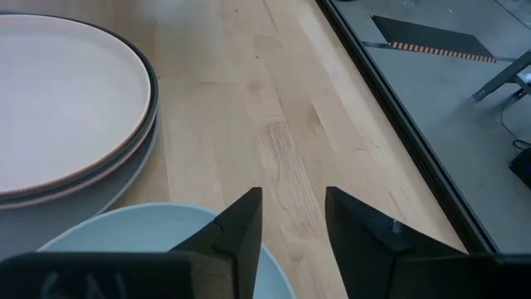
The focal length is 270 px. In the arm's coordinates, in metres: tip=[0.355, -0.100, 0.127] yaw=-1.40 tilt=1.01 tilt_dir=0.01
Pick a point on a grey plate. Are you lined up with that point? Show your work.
Grey plate: at (31, 224)
Where the gripper would land if lowered vertically: (236, 269)
Gap right in the image ≈ -0.145 m
Gap up in the image ≈ 0.017 m
Image right, in the arm's axes = (cos(yaw), sin(yaw)) = (cos(-1.40), sin(-1.40)) = (0.170, -0.985)
Image up, in the arm's axes = (-sin(yaw), cos(yaw)) = (0.985, 0.170)
Move = gap right × image right + gap up × image up = -0.145 × (0.170, -0.985) + 0.017 × (0.985, 0.170) = (-0.008, 0.146) m
New position = tip + move = (0.355, -0.100) + (-0.008, 0.146) = (0.347, 0.046) m
Distance to move = √((-0.008)² + 0.146²) = 0.146 m
Lined up (within 0.02 m)? 0.146 ≥ 0.02, so no
